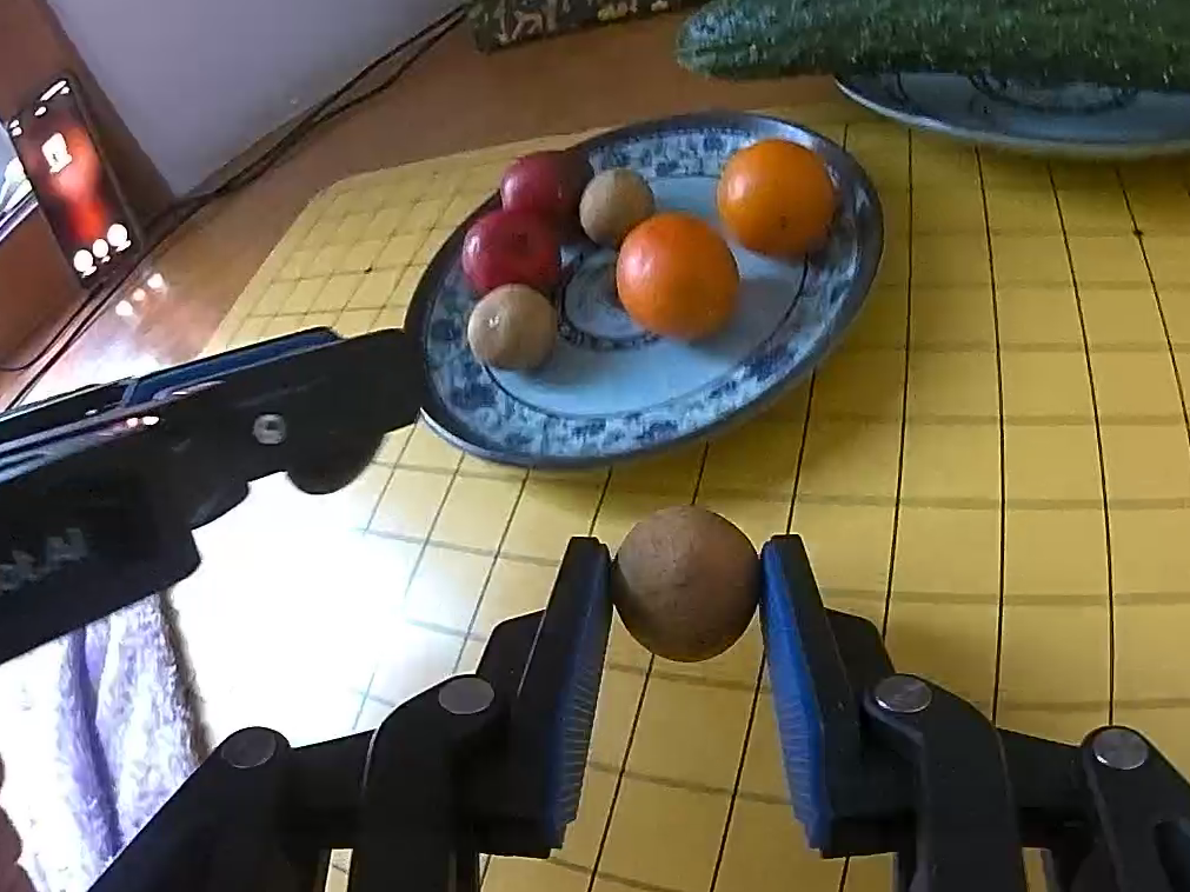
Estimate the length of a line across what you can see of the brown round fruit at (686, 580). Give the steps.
True span ≈ 2.6 cm
Edges: (686, 506), (686, 663)
Span in the image = 663 - 506 = 157 px
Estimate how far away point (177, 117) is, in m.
0.44
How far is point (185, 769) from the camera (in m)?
0.14
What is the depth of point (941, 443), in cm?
16.0
